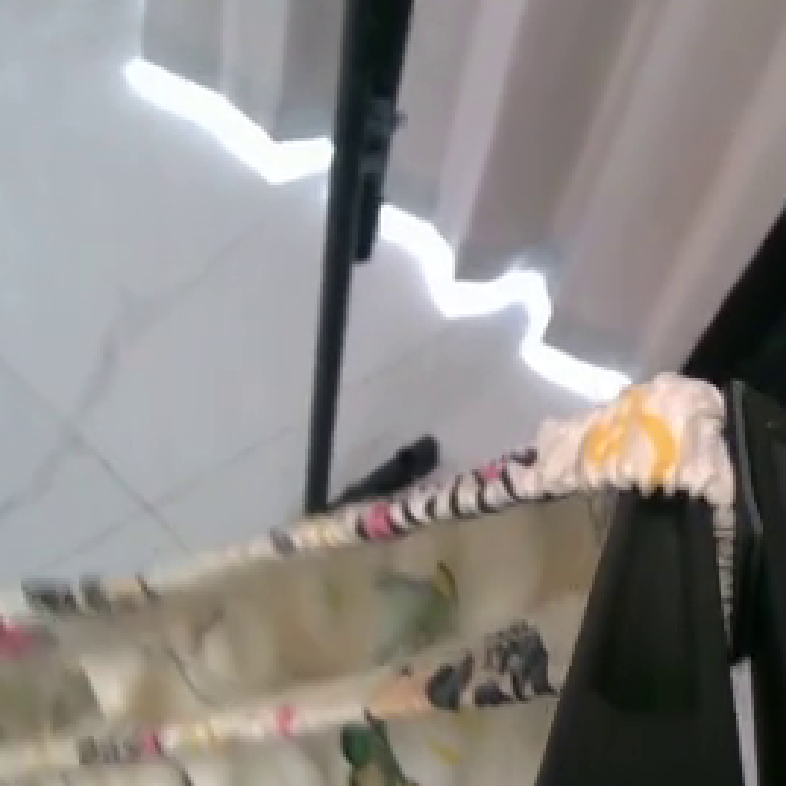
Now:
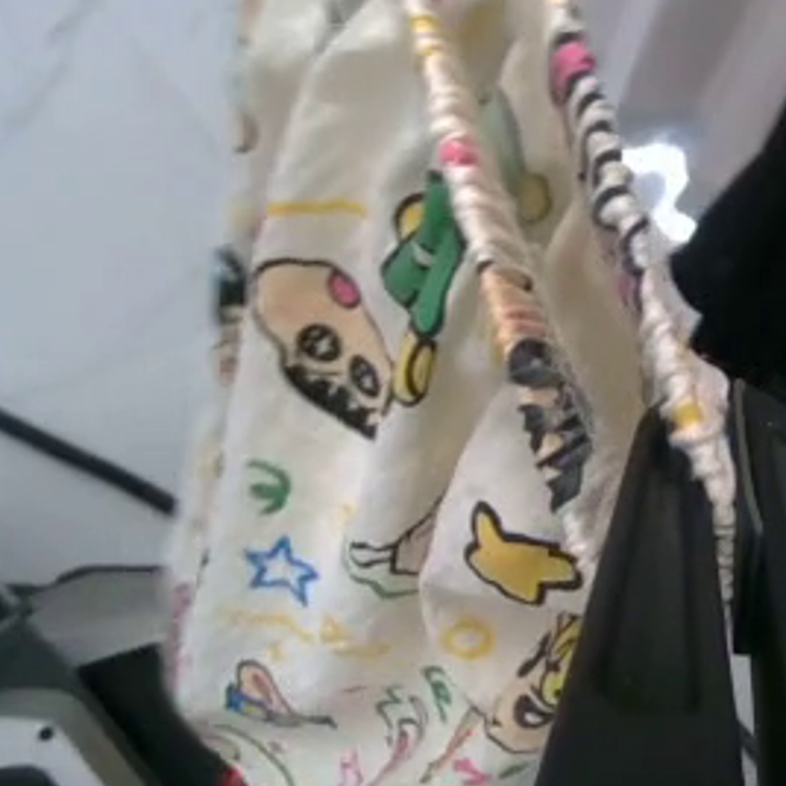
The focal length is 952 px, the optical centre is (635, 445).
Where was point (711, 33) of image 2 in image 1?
[553, 166]
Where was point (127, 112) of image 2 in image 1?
out of view
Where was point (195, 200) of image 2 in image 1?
out of view
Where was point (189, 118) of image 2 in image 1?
out of view
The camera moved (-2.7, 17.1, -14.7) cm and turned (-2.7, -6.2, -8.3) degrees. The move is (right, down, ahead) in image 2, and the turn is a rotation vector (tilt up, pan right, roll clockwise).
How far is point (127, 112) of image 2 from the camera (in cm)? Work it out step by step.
In image 1: out of view, so can't triangulate
Depth by eye ≈ 127.8 cm
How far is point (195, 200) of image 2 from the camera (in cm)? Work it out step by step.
In image 1: out of view, so can't triangulate
Depth by eye ≈ 123.6 cm
